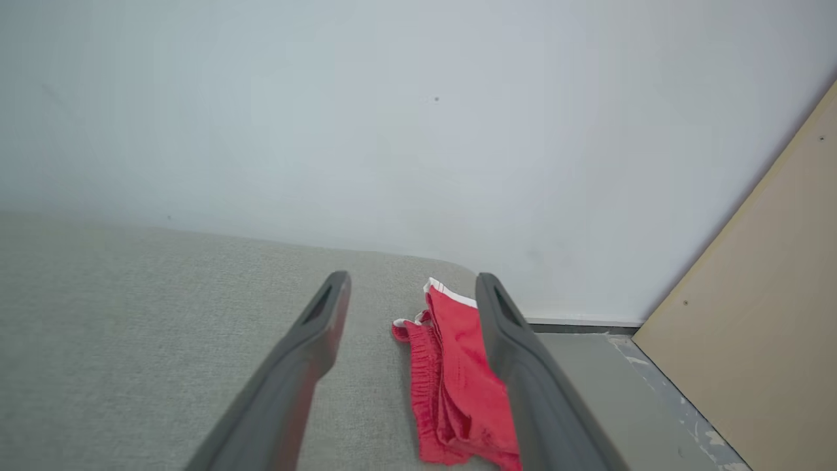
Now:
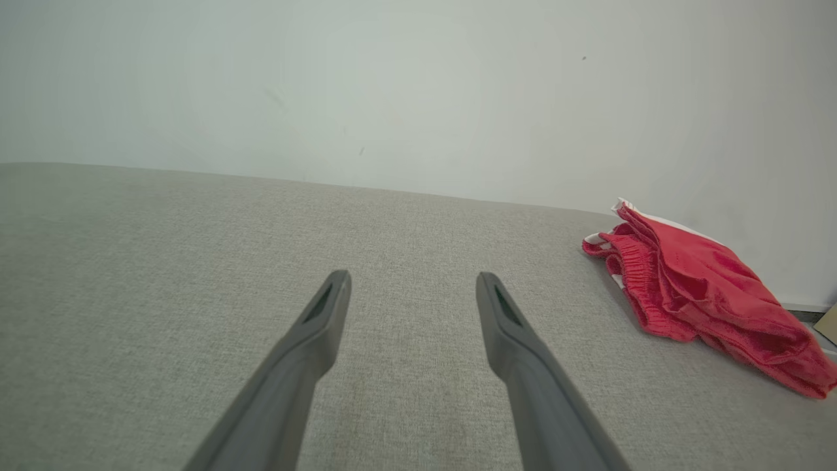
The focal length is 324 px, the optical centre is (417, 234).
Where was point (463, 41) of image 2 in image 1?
[307, 61]
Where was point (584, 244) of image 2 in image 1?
[393, 328]
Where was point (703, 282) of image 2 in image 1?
[469, 419]
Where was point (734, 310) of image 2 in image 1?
[498, 443]
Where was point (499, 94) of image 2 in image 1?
[351, 124]
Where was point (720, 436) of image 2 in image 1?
out of view
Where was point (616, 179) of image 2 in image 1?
[470, 217]
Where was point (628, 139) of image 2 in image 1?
[481, 181]
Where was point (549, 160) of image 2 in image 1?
[406, 196]
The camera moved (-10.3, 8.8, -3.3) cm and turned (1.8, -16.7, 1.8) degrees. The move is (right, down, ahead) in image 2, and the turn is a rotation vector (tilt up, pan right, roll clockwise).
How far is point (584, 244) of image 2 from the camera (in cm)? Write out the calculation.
Same point in image 1: (393, 328)
Lens distortion: small
With the camera's turn undone = (393, 328) rotated by (-1.8, 16.7, -1.8) degrees = (492, 341)
Disparity in y = 341 - 244 = 97 px
Pixels from centre = 341 - 234 = 107 px
Depth = (focal length * move down - pixels from centre * move ahead) / disparity = (324 * 8.8 - 107 * (-3.3)) / 97 = (2851.2 - (-353.1)) / 97 = 3204.3 / 97 = 33.0 cm
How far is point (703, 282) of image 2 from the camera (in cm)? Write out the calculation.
Same point in image 1: (469, 419)
Lens distortion: too large to triangulate
Depth by eye ≈ 21.6 cm
